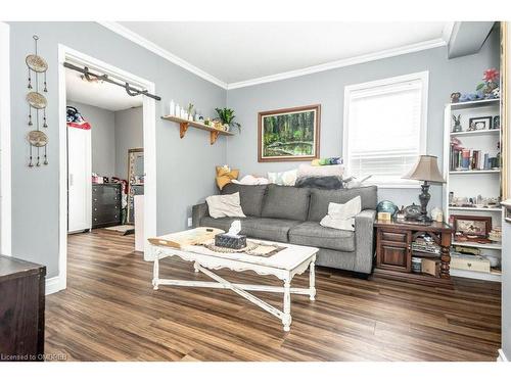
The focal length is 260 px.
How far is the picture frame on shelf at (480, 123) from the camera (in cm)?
267.8
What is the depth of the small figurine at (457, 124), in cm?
273.6
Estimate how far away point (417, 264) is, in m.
2.617
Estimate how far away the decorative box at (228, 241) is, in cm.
203.5
